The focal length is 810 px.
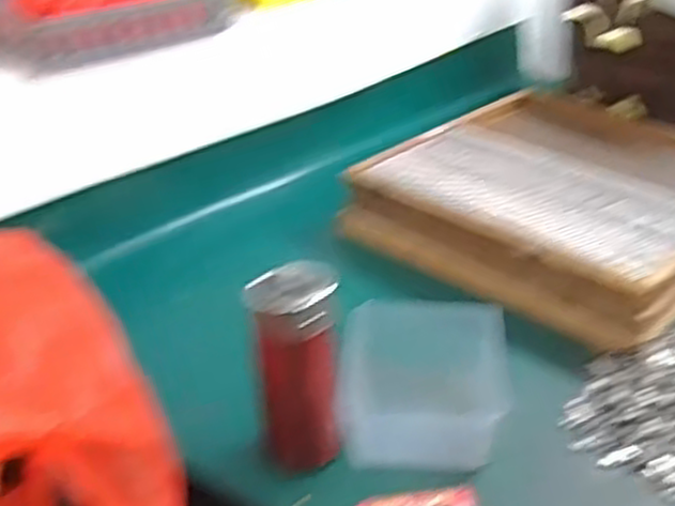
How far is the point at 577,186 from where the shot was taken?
0.894 metres

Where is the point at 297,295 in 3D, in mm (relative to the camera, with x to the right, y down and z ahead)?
(-29, 32, 600)

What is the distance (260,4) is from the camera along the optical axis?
40.27 inches

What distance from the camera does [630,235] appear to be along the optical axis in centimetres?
82.3

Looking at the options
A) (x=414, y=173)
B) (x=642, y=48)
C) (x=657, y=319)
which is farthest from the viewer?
(x=642, y=48)

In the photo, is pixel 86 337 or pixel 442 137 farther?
pixel 442 137

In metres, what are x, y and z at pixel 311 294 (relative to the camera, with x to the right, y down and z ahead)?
(-0.019, 0.031, 0.604)

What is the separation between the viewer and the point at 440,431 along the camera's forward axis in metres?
0.671

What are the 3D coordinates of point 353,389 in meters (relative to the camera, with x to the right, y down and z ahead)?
(0.014, 0.116, 0.684)

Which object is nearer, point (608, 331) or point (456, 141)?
point (608, 331)

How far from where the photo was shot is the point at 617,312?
751 mm

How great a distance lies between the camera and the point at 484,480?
643 mm

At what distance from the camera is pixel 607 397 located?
706mm

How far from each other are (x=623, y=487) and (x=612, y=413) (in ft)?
0.240

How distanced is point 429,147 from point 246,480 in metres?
0.502

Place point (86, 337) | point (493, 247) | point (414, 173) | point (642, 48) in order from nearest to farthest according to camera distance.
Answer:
point (86, 337)
point (493, 247)
point (414, 173)
point (642, 48)

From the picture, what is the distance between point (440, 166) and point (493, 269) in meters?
0.169

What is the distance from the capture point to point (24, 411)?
59.0 centimetres

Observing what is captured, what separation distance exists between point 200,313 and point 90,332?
0.172 meters

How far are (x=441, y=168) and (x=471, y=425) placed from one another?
371 mm

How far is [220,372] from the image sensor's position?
0.735 meters

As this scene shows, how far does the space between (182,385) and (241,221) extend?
38.1cm

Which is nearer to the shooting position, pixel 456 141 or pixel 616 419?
pixel 616 419
